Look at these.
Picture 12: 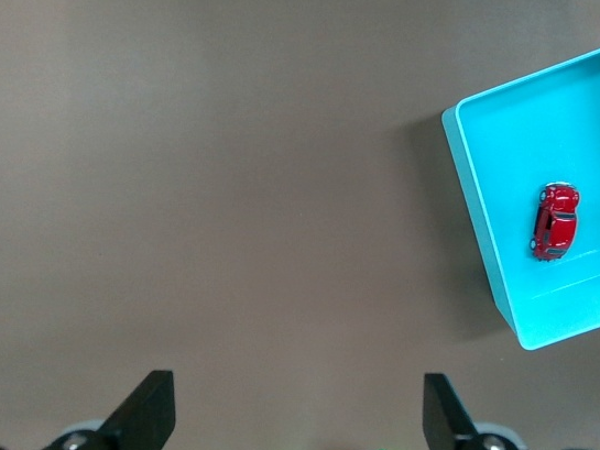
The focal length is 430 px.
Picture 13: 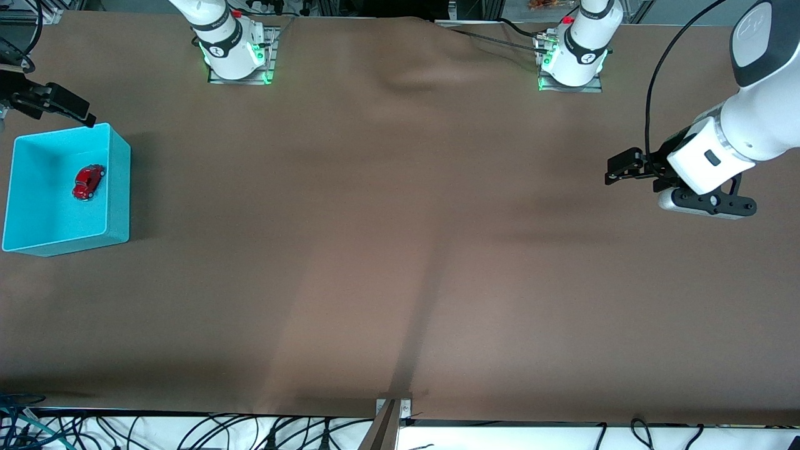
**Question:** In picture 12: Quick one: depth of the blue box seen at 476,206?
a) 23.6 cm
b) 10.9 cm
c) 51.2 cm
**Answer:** c)

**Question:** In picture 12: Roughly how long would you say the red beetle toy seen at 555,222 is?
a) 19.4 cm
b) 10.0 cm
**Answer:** b)

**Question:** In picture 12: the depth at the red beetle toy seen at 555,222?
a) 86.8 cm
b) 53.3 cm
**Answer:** b)

